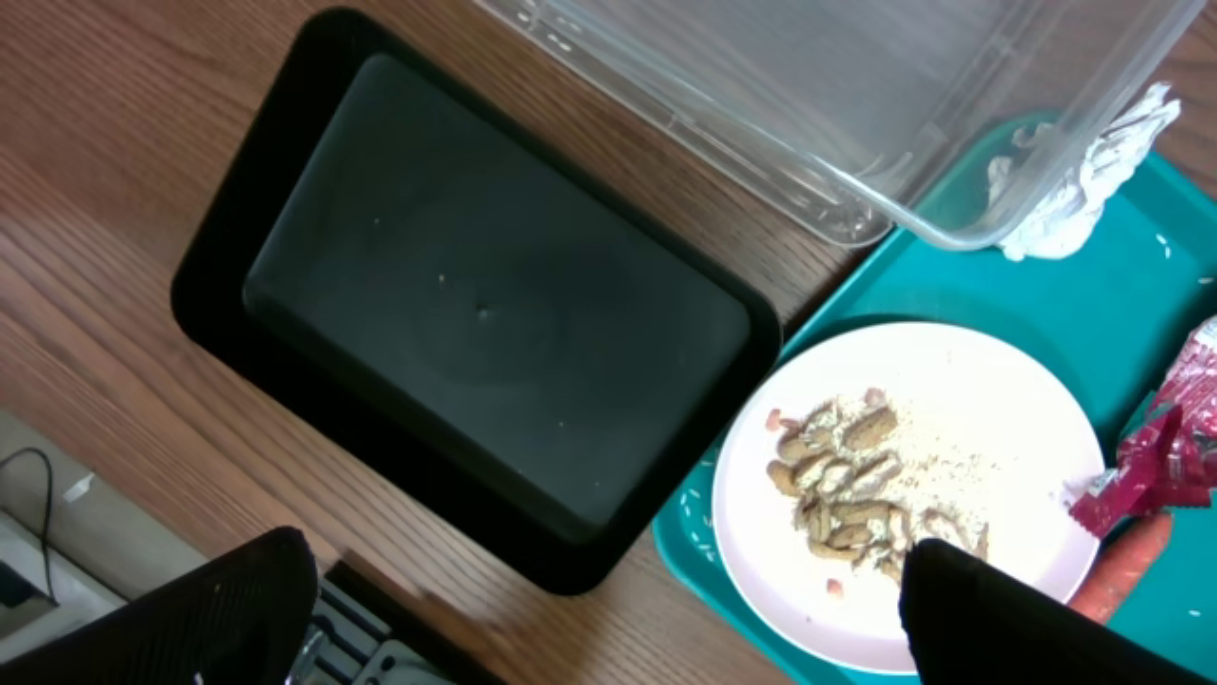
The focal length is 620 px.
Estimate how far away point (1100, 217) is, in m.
0.292
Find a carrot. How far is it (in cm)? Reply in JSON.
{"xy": [1122, 564], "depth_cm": 30.1}
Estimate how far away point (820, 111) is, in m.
0.300
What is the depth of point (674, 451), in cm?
33.5
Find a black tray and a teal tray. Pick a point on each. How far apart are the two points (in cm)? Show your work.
Black tray: pixel (424, 282), depth ~ 33.7 cm
Teal tray: pixel (1100, 311), depth ~ 29.9 cm
Gap across the image ~ 34.1 cm
Depth gap = 33.7 - 29.9 = 3.8 cm
Distance = sqrt(gap across the image**2 + depth gap**2) = sqrt(34.1**2 + 3.8**2) = 34.3 cm
